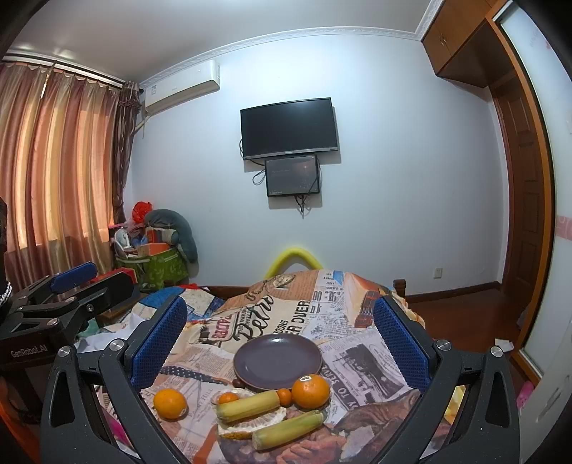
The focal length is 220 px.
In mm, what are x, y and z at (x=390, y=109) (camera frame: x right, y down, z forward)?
(894, -1031, 1401)

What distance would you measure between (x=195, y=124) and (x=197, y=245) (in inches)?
44.69

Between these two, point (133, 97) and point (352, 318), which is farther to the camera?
point (133, 97)

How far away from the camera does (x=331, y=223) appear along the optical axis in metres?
1.67

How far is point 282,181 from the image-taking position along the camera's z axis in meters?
1.60

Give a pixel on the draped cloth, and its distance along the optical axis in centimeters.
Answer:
(286,310), 71.3 centimeters

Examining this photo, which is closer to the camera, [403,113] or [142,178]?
[403,113]

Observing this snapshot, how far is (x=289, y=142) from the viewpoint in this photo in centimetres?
154.8

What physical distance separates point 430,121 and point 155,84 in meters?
2.61

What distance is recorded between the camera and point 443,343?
0.06 meters

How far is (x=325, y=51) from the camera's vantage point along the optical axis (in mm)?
1392

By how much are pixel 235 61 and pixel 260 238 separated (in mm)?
1685

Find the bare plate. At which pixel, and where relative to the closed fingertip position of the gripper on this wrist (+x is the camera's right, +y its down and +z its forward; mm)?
[278,361], offset (-4, 244, 315)

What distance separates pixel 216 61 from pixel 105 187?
1.62 metres

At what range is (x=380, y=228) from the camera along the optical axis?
5.247ft

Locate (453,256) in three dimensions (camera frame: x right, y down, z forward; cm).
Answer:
(153.7, 17.0, 150.2)

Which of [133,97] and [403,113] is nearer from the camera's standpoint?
[403,113]

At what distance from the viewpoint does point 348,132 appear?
4.969 feet

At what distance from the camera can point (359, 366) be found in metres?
0.40
